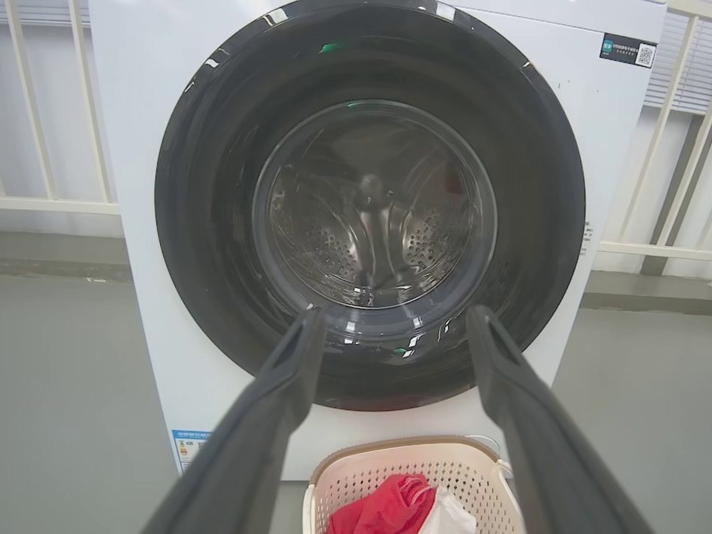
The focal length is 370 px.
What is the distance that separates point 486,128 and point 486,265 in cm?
16.1

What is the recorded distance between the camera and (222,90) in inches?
13.46

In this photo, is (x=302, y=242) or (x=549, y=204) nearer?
(x=549, y=204)

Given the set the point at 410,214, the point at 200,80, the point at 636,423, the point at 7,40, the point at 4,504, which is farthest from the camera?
the point at 7,40

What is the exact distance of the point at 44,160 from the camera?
1109mm

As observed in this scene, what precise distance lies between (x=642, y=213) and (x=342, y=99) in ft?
4.849

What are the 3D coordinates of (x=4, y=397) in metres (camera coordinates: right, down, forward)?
(-0.708, 0.264, 0.776)

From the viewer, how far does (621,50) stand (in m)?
0.350

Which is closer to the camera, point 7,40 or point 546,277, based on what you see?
point 546,277

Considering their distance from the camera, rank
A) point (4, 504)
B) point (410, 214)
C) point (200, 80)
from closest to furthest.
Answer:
point (200, 80) < point (410, 214) < point (4, 504)

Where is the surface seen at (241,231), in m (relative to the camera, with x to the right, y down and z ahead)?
(-0.130, -0.041, 0.434)

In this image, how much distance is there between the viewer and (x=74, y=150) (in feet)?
3.687

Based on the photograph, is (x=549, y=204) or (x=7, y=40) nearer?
(x=549, y=204)

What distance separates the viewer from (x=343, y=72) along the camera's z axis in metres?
0.344

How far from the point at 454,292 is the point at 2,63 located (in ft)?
4.488

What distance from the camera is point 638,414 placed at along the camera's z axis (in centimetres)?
76.4

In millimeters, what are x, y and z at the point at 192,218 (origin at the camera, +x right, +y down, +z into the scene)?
(-172, -52, 404)

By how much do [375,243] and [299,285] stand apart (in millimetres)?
116

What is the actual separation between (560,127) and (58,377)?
1.060 m

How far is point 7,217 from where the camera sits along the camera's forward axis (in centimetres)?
125.8

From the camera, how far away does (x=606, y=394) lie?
0.830 m

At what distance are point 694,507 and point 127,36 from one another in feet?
3.419

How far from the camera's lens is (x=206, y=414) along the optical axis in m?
0.547
